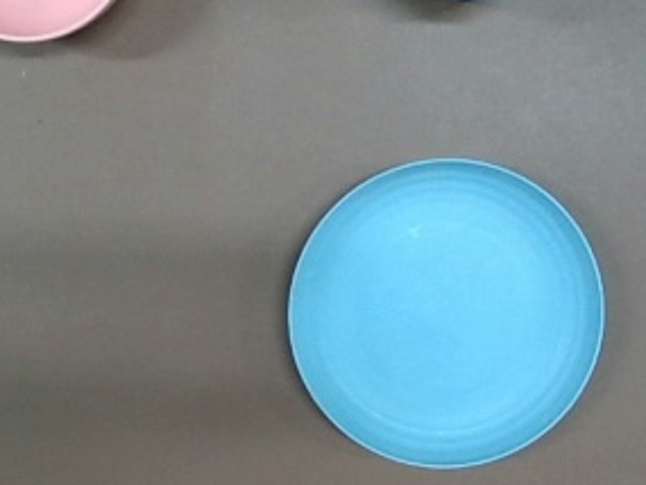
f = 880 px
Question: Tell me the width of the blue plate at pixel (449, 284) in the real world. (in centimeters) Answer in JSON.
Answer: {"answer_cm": 20.4}

